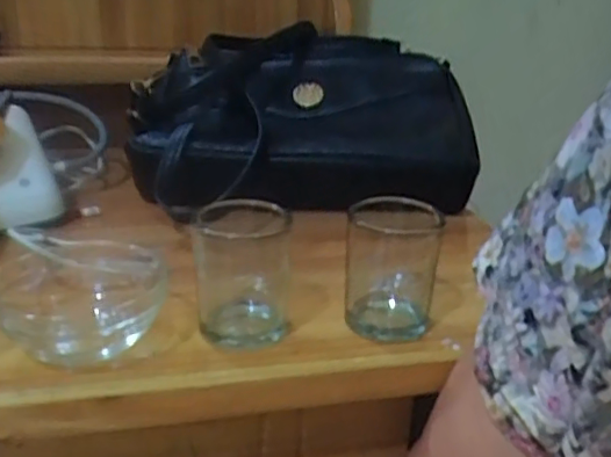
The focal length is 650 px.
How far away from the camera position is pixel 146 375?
325 millimetres

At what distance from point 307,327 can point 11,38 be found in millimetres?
464

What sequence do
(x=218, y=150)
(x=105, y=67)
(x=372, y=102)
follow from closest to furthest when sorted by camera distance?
(x=218, y=150)
(x=372, y=102)
(x=105, y=67)

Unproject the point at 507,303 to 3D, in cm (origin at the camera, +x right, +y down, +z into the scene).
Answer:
(9.0, 3.4, 29.2)

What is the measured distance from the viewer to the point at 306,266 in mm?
438

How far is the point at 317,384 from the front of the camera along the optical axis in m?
0.338

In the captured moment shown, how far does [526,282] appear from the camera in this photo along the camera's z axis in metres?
0.278

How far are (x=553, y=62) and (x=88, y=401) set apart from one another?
0.687 m

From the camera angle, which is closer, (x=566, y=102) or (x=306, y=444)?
(x=306, y=444)

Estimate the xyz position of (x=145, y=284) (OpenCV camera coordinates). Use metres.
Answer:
(-0.100, 0.035, 0.407)

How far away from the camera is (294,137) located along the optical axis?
1.732 ft

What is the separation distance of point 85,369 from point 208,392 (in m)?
0.062

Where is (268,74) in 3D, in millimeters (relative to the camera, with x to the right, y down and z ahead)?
(-34, -142, 602)

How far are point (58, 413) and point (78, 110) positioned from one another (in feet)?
1.162

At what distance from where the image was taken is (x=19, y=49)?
2.107 feet

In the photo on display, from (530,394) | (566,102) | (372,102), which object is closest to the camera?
(530,394)

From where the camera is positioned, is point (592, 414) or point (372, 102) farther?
point (372, 102)

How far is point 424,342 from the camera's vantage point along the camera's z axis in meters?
0.361

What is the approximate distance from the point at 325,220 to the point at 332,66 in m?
0.180

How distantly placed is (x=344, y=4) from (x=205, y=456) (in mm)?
423

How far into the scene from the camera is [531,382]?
0.274 metres

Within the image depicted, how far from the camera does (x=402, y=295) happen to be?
391 millimetres
